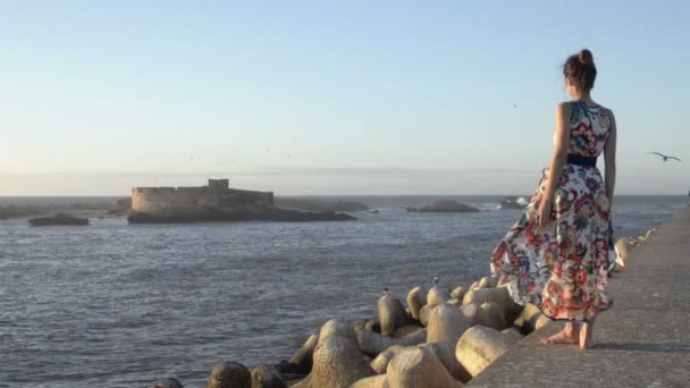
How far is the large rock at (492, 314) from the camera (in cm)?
799.2
